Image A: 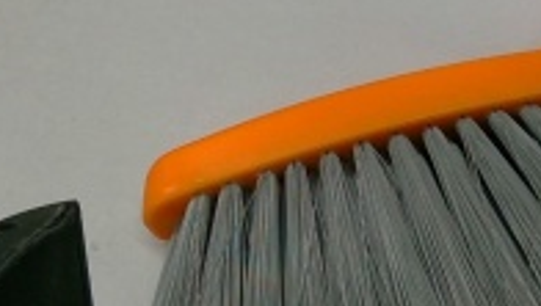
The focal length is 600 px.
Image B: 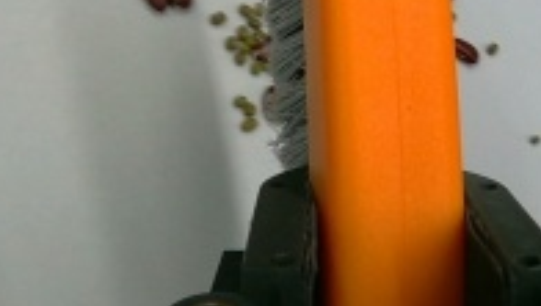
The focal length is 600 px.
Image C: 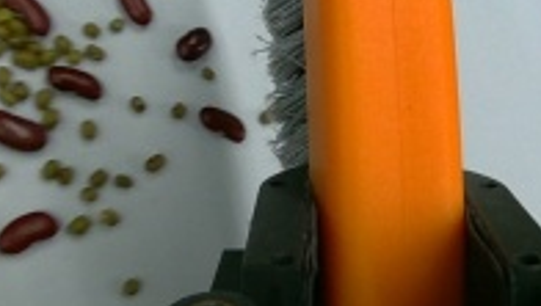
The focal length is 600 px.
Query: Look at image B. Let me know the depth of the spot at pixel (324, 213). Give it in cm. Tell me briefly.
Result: 8.5 cm, roughly.
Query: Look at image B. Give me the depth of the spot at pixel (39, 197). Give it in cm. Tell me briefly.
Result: 19.1 cm from the camera.
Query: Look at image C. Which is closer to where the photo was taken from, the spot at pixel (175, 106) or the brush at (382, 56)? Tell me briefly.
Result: Closer: the brush at (382, 56)
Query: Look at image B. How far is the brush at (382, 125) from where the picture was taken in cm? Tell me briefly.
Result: Maybe 8.1 cm.
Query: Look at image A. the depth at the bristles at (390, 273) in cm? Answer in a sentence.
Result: It's roughly 12.2 cm from the lens.
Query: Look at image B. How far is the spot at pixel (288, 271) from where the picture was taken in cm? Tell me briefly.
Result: 7.1 cm from the camera.
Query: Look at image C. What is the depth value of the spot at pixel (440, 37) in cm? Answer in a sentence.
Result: I'd say 8.4 cm.
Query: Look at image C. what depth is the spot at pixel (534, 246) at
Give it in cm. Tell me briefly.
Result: 7.4 cm.
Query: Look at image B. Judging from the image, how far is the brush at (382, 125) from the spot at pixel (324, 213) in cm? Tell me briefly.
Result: Straight line: 1.5 cm.
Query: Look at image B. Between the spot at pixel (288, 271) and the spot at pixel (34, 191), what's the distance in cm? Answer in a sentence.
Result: That's roughly 14.1 cm.
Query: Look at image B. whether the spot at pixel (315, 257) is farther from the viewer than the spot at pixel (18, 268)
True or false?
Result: False
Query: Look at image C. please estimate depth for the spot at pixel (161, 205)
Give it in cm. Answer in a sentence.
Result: I'd say 17.8 cm.
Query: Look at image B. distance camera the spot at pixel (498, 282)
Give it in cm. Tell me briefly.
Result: About 7.1 cm from the camera.
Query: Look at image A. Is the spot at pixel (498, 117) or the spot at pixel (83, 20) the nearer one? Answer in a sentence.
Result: The spot at pixel (498, 117) is closest.
